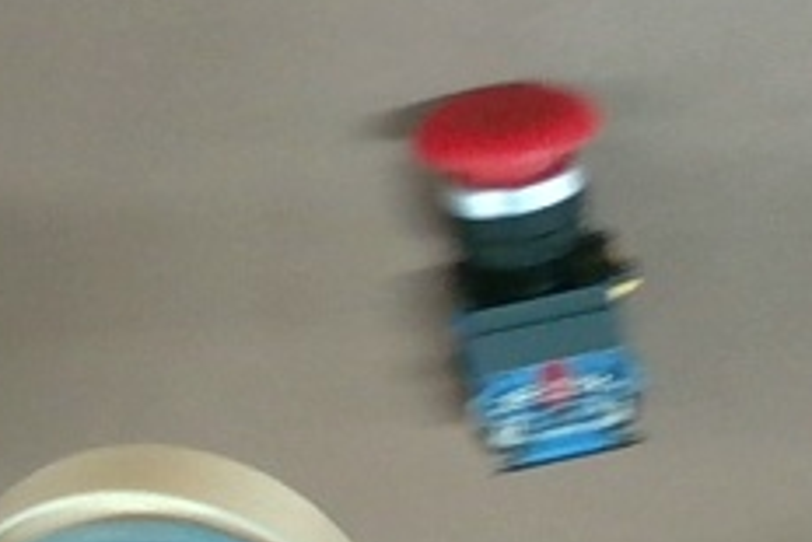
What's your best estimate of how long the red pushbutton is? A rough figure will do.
4cm

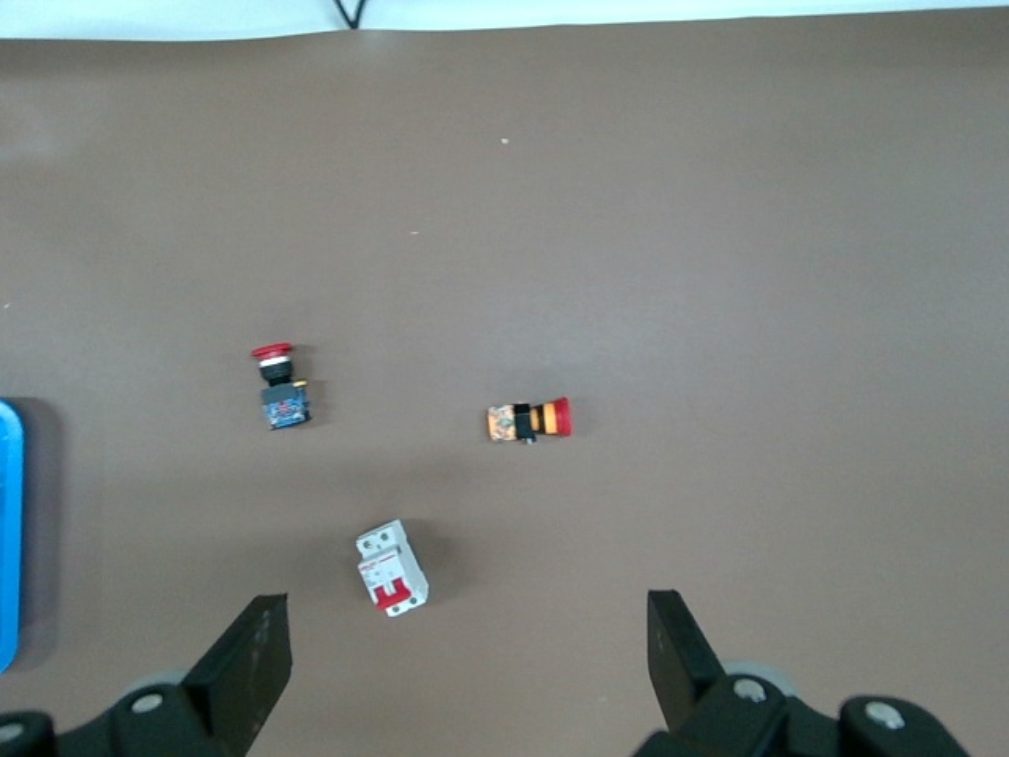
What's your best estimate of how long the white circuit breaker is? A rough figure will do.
8cm

